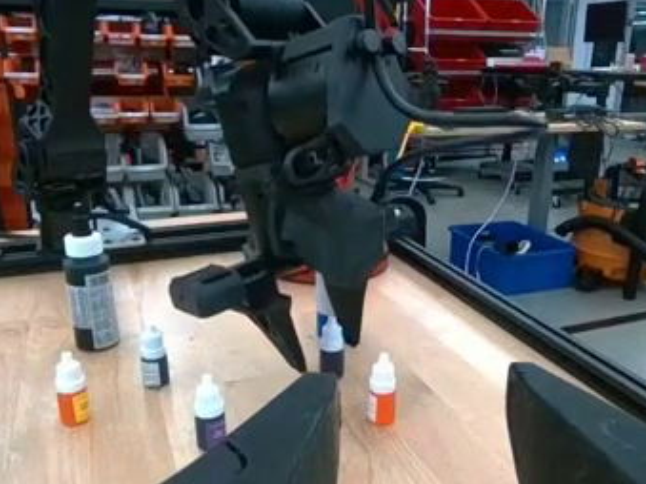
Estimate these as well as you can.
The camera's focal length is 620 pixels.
- Which of these is closer to the viewer: the spot at (587, 164) or the spot at (536, 52)?
(a) the spot at (536, 52)
(b) the spot at (587, 164)
- b
- Who's closer to the camera, the spot at (416, 269) or the spot at (208, 364)?
(a) the spot at (416, 269)
(b) the spot at (208, 364)
- b
- Roughly how far is the spot at (416, 269) from the spot at (462, 12) in the actual scene?
(a) 1.19 metres
(b) 1.97 metres
(c) 3.27 metres
- c
- Depth of the spot at (462, 12) from the viewer?
(a) 5.80 metres
(b) 3.59 metres
(c) 2.22 metres
- b
- depth check: the spot at (391, 479) vs the spot at (151, 10), which is farther
(a) the spot at (151, 10)
(b) the spot at (391, 479)
- a
